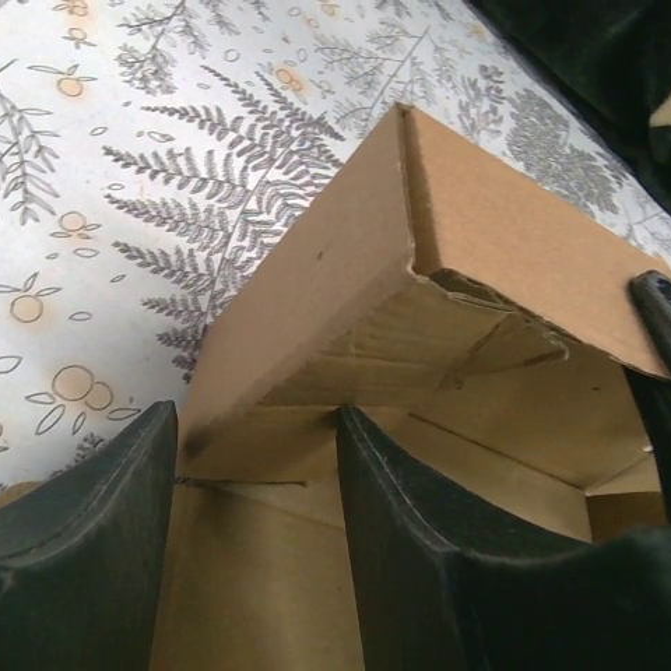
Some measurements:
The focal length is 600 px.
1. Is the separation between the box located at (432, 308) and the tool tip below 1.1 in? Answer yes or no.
No.
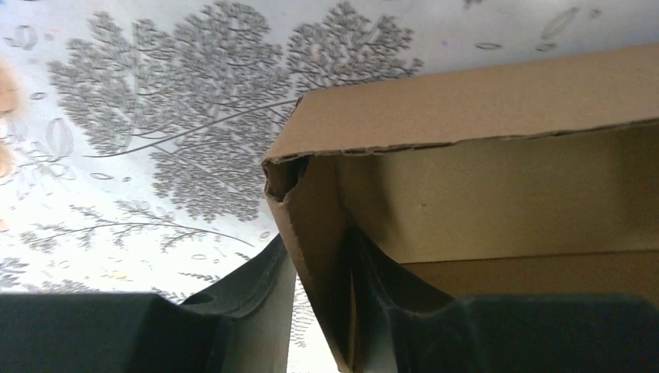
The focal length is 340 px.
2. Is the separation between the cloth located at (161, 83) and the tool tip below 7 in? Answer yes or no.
Yes.
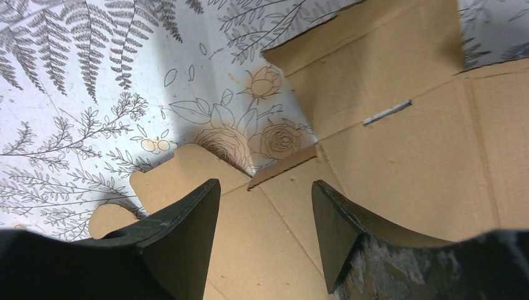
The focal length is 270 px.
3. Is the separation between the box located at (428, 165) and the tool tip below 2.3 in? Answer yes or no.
No.
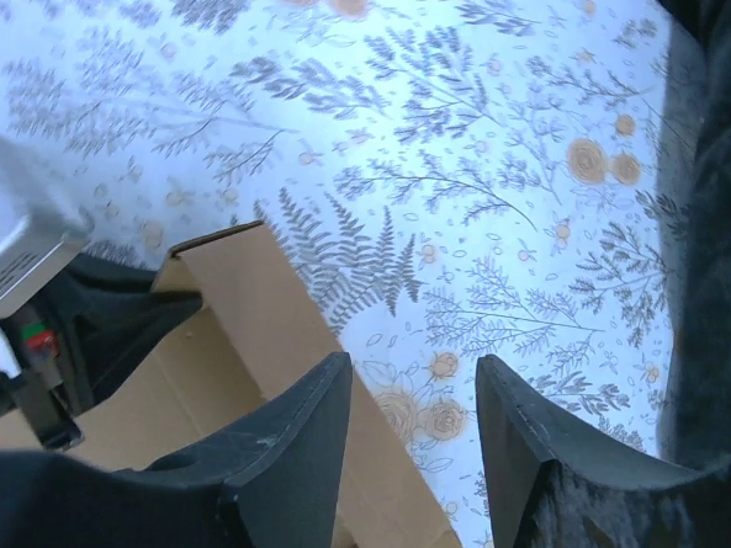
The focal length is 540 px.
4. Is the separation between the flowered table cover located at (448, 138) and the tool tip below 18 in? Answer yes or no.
Yes.
